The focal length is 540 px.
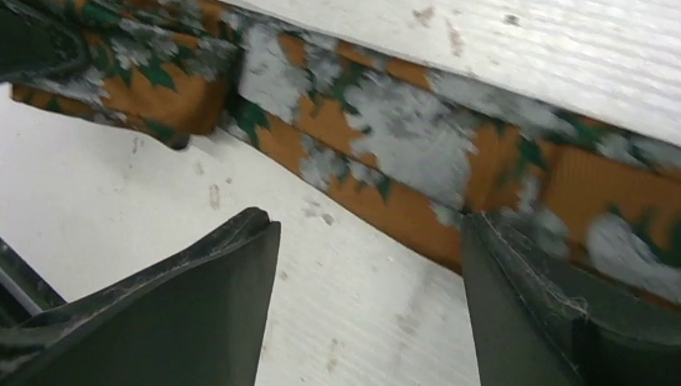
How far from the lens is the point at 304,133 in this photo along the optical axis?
21.6 cm

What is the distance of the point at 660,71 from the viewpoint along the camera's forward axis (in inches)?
6.01

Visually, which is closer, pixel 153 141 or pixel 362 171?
pixel 362 171

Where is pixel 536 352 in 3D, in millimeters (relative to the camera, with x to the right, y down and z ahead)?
(30, 24, 81)

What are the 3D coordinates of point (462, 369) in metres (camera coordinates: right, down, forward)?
(0.044, 0.062, 0.194)

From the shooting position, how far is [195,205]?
0.27 metres

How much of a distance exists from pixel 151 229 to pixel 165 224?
0.01m

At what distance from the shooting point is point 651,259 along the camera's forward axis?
13.9cm

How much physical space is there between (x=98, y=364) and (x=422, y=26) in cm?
16.6

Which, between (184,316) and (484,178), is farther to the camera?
(484,178)

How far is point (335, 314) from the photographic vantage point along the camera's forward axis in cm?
22.4

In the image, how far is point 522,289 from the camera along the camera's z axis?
0.09 metres

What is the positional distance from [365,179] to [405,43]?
5.3cm

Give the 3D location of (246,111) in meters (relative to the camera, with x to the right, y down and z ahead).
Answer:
(-0.040, -0.035, 0.236)

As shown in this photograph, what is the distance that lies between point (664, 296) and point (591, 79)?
0.224 feet

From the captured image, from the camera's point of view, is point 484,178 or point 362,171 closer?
point 484,178

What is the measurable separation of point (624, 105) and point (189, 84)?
0.527 feet

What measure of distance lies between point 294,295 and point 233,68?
99 mm

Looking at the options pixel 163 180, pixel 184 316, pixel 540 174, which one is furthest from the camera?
pixel 163 180

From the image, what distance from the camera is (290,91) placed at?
21.7 centimetres

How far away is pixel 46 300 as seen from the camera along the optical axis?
1.137 feet

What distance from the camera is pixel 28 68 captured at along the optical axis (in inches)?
8.33

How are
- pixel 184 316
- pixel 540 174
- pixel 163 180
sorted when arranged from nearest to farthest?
pixel 184 316
pixel 540 174
pixel 163 180
